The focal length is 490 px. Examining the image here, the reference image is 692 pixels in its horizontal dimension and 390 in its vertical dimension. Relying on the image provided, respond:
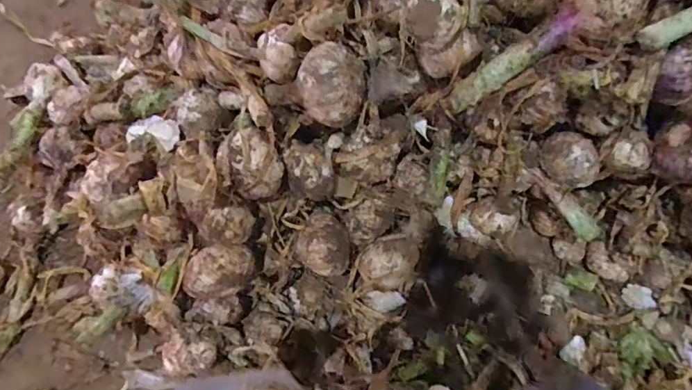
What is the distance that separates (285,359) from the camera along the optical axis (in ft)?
1.53

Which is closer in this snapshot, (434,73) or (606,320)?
(434,73)

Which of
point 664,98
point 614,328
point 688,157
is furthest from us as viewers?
point 614,328

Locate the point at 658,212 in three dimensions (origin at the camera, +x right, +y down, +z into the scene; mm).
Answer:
(275, 15, 424)

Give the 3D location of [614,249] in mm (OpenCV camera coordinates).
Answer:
(260, 53, 467)

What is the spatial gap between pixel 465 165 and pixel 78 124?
1.280ft

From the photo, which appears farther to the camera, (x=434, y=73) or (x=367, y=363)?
(x=367, y=363)

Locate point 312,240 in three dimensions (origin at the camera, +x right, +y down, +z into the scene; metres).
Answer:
(-0.028, 0.038, 0.414)

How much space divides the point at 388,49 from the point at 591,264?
29.8 cm

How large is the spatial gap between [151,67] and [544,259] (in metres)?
0.45

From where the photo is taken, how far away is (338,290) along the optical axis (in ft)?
1.64

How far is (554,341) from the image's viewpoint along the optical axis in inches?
18.84

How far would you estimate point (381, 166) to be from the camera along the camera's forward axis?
418 mm

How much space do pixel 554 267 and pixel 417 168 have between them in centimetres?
18.3

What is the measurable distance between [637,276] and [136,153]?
0.48 m

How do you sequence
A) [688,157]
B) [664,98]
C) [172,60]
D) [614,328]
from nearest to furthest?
[664,98] → [688,157] → [172,60] → [614,328]

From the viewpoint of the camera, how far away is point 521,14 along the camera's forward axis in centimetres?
36.0

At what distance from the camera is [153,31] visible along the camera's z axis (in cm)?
47.9

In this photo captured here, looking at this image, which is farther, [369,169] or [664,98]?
[369,169]

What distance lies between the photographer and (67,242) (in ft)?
1.69

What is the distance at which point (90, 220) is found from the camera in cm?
46.0

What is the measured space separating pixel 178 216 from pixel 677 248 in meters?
0.46

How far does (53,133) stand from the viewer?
0.48m
